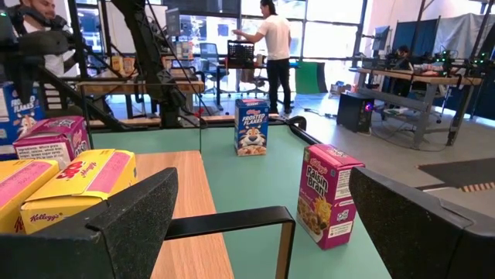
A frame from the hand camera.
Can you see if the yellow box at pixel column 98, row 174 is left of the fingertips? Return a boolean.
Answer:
True
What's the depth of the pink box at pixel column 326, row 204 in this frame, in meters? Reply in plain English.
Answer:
Somewhere near 0.317 meters.
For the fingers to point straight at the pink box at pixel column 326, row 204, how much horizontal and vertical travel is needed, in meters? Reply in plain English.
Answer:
The offset is 0.090 meters to the right and 0.132 meters down.
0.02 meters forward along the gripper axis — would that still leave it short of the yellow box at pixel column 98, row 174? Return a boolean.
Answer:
True
